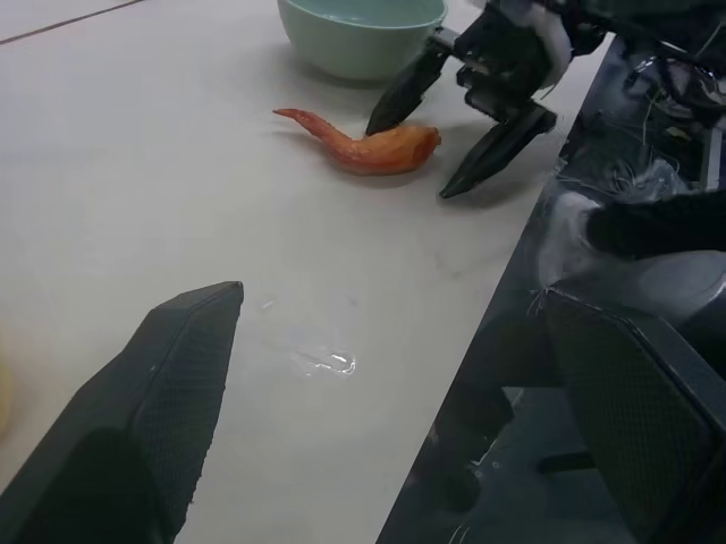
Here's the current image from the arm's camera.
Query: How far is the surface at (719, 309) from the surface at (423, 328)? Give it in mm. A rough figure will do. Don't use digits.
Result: Two hundred thirty-seven millimetres
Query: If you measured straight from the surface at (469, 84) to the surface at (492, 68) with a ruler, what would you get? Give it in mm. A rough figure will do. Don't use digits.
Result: Twenty-one millimetres
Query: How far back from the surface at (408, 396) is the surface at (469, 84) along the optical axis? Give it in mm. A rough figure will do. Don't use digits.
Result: Ninety-seven millimetres
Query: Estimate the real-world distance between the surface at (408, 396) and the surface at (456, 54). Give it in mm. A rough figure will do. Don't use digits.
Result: Two hundred six millimetres
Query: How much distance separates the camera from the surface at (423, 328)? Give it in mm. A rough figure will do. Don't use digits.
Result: Two hundred five millimetres
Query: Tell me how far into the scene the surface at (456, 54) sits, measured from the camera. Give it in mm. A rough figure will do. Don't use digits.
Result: Two hundred sixty-nine millimetres
